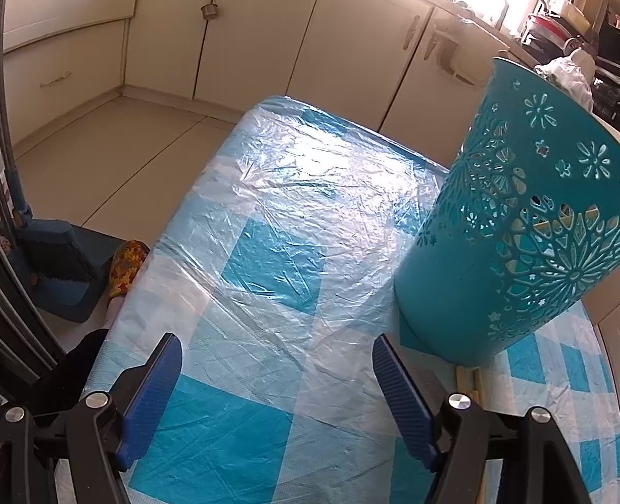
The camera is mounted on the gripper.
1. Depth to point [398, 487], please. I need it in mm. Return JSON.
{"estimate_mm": 114}
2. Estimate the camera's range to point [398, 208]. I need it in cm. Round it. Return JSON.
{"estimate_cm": 28}
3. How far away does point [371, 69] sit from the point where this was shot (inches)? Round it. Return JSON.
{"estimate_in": 37}
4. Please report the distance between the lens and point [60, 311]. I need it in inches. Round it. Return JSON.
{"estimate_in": 17}
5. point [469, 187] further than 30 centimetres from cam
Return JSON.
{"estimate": false}
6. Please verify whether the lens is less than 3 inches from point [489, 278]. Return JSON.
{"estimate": false}
